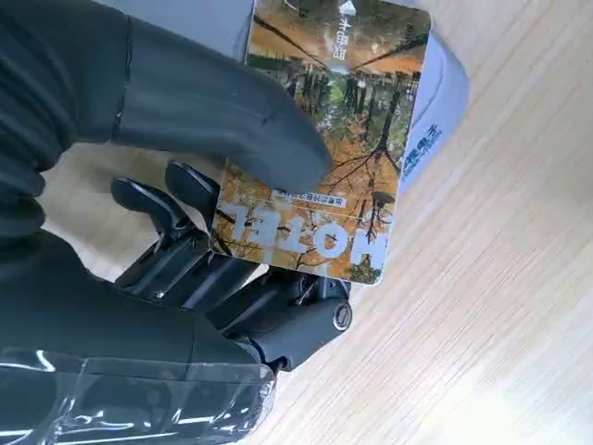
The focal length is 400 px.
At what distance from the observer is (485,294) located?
23.0 centimetres

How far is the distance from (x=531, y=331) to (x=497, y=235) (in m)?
0.087

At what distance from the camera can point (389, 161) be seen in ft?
0.400

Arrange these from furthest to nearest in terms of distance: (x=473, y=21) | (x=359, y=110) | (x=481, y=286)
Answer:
(x=481, y=286) > (x=473, y=21) > (x=359, y=110)

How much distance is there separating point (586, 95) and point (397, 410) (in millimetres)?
210

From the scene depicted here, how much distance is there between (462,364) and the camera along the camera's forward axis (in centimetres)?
24.9

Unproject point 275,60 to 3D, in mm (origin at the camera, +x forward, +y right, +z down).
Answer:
(125, -6, -50)

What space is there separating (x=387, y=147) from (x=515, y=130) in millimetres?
112

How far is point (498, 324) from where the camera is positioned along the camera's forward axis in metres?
0.243

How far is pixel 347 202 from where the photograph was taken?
124 millimetres

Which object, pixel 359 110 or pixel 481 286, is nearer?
pixel 359 110

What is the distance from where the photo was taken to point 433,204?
19.8cm

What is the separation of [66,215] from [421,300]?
17.6cm

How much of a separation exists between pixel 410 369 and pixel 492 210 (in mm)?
106

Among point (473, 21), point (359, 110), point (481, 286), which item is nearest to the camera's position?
point (359, 110)

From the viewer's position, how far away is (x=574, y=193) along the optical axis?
0.717ft

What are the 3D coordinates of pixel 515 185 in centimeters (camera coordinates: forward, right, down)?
(20.7, 11.7, -2.0)

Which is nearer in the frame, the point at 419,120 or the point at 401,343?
the point at 419,120

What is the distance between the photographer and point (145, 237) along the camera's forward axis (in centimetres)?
17.1

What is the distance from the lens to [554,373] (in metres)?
0.277

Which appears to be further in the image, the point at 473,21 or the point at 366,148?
the point at 473,21

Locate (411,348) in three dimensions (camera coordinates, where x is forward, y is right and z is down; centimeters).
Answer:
(23.2, 6.8, 7.4)

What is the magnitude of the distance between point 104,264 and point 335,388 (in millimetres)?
142
